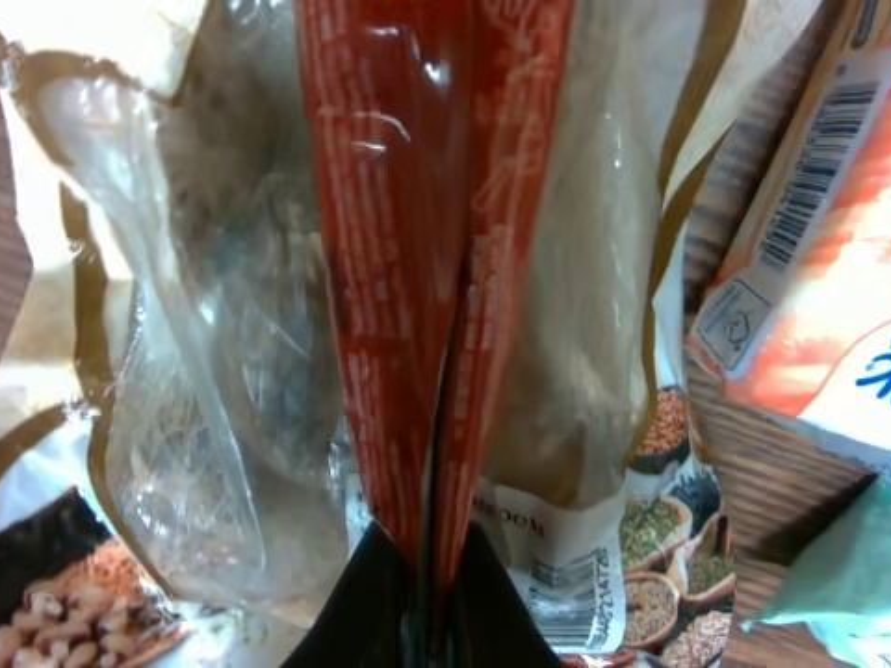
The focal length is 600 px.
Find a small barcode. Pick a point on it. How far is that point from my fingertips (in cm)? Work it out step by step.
Where the fingertips would meet: pixel (433, 552), depth: about 9.5 cm
Small barcode: pixel (845, 104), depth: about 7.9 cm
Forward = object depth - fingertip depth = 7.9 - 9.5 = -1.6 cm
Right of the fingertips: about 5.5 cm
Down from the fingertips: about -6.5 cm
Total distance = sqrt(forward^2 + right^2 + down^2) = sqrt((-1.6)^2 + 5.5^2 + (-6.5)^2) = 8.7 cm
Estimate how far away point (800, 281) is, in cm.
7.9
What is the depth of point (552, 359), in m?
0.088
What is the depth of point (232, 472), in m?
0.099
